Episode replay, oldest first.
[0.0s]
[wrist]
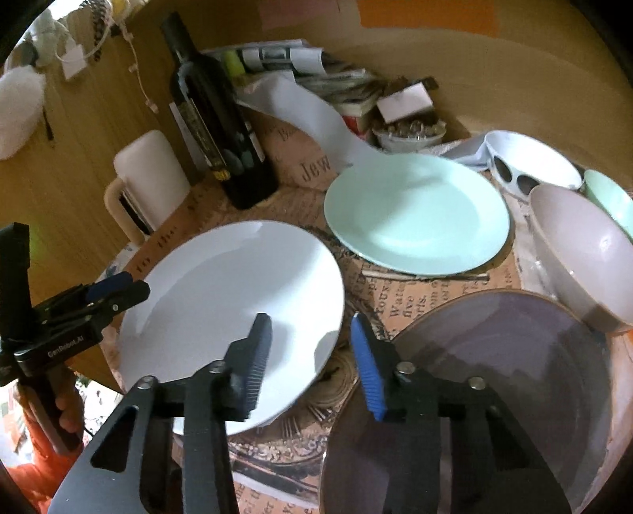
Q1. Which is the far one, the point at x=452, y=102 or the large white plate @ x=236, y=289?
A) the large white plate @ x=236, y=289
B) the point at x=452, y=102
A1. B)

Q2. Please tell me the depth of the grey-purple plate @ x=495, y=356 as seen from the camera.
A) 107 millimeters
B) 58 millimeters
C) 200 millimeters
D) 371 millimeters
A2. A)

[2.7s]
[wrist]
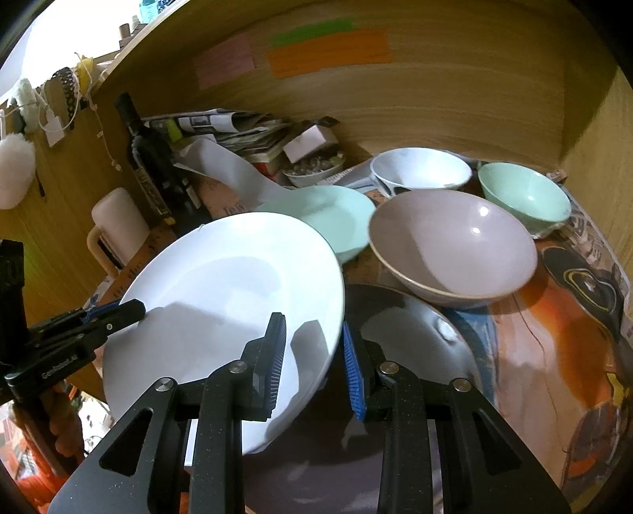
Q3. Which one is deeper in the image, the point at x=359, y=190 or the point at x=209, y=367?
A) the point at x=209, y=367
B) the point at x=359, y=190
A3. B)

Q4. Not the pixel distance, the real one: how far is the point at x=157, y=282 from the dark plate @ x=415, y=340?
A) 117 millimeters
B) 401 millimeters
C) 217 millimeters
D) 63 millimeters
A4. C)

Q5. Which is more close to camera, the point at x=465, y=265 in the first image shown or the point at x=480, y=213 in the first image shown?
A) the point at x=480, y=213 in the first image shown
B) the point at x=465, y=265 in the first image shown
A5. B)

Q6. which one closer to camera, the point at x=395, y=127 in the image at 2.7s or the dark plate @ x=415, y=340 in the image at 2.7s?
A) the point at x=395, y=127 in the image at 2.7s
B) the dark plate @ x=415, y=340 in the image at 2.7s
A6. B)

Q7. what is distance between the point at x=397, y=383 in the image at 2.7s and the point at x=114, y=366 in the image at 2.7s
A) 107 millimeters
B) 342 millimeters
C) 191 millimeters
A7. C)

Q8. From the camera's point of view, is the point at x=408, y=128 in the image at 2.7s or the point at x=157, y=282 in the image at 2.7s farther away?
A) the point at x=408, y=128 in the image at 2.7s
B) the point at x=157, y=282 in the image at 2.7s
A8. A)

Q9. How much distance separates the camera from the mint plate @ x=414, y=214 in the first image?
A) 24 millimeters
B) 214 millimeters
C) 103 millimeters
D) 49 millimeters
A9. B)

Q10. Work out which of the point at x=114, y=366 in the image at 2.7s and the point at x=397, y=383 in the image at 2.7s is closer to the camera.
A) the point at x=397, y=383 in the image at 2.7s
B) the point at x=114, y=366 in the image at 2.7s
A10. A)

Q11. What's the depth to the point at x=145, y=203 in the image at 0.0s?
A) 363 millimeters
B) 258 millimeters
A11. B)

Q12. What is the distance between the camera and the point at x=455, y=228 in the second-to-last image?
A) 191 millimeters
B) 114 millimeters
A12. A)

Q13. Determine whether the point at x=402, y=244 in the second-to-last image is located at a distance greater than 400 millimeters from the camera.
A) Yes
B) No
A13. B)

